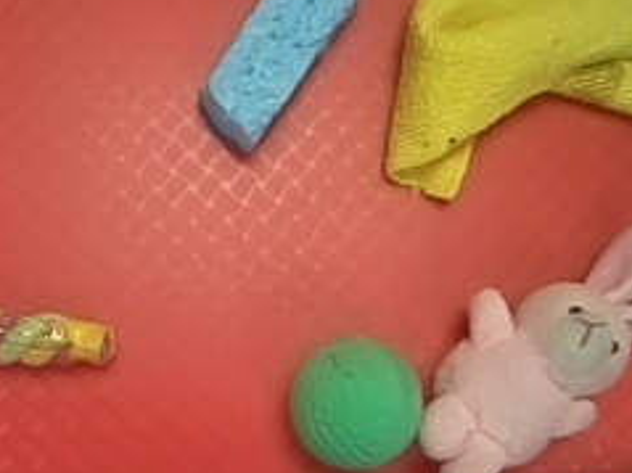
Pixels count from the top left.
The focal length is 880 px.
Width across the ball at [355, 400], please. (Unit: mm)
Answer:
About 38 millimetres
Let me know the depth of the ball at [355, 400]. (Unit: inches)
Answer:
About 10 inches
